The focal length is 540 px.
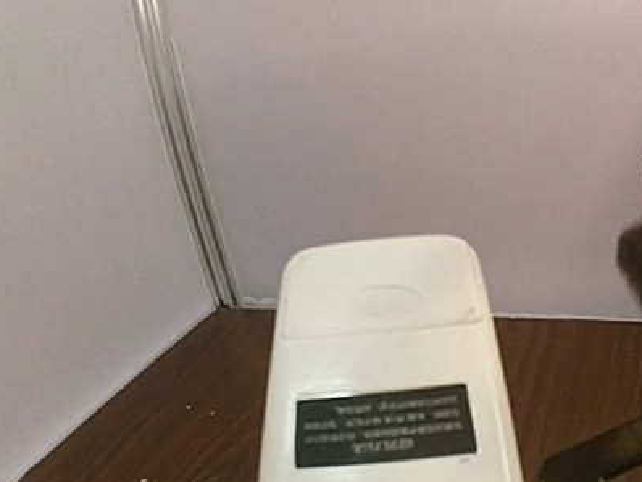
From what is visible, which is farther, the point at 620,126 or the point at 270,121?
the point at 270,121

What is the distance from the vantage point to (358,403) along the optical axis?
4.33 inches

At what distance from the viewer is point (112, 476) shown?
0.464 meters

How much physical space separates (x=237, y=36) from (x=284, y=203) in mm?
239

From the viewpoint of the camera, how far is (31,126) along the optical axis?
58.1 centimetres

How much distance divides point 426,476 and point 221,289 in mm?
762

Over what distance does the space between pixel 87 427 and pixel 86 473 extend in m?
0.089

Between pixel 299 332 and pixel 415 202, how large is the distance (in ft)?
1.764

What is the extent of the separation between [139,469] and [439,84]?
19.91 inches

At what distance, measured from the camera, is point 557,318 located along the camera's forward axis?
0.545 meters

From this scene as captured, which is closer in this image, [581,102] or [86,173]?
[581,102]

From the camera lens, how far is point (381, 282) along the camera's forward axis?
5.34 inches

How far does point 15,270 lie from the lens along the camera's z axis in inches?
21.79

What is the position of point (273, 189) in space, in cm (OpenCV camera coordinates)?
(-6.6, -7.1, 75.1)

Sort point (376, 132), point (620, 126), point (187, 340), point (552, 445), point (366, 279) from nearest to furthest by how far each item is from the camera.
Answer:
point (366, 279) → point (552, 445) → point (620, 126) → point (376, 132) → point (187, 340)

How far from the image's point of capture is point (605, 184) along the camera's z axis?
0.520m

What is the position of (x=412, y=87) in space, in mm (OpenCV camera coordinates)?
(100, -176, 598)

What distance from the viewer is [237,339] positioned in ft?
2.234

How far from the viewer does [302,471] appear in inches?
3.92

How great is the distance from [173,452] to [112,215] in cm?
33.4

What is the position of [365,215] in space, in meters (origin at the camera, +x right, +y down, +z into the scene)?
(0.056, -0.033, 0.690)

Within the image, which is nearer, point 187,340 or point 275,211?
point 187,340

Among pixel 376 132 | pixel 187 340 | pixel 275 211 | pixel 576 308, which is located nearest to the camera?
pixel 576 308
